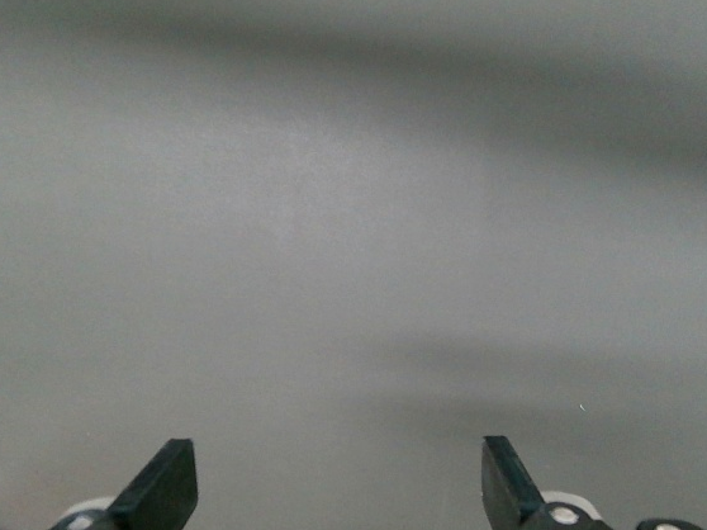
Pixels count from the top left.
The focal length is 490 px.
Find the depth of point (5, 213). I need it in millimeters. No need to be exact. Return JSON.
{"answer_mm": 566}
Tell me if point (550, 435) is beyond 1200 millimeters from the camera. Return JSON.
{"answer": false}
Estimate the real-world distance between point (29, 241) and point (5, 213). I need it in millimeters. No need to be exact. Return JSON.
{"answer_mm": 41}
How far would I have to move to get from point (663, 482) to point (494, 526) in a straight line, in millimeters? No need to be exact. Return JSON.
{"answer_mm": 528}
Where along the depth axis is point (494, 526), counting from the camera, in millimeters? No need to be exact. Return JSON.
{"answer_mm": 133}
